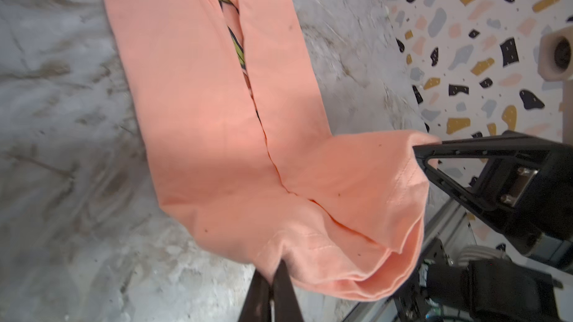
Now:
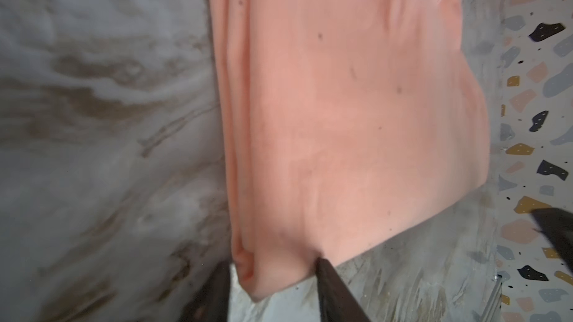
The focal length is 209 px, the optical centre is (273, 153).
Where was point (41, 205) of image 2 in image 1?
[41, 27]
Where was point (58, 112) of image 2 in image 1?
out of view
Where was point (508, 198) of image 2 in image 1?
[439, 127]
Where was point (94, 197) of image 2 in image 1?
[62, 30]
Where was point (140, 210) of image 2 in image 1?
[84, 41]
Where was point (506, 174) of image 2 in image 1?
[431, 108]
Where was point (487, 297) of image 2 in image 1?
[436, 207]
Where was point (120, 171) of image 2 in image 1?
[74, 24]
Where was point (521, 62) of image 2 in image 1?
[409, 22]
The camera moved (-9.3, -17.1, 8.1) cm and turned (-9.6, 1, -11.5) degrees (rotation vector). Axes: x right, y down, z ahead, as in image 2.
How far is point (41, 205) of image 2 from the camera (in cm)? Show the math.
Match in image 1: (41, 27)
Lens distortion: small, but non-square pixels can throw off triangulation
Estimated depth ≈ 6.3 cm
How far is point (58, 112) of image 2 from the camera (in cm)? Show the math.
Match in image 1: out of view, so can't triangulate
Estimated depth ≈ 6.5 cm
